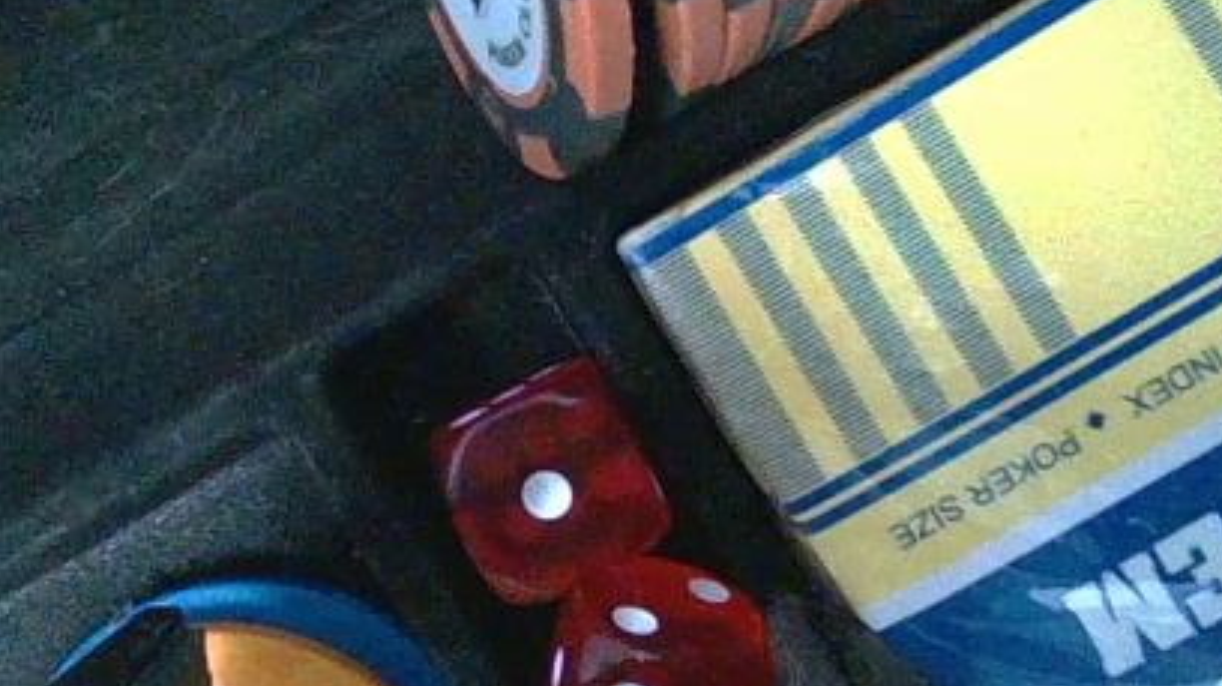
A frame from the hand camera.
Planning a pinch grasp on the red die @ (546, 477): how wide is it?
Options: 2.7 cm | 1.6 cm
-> 1.6 cm
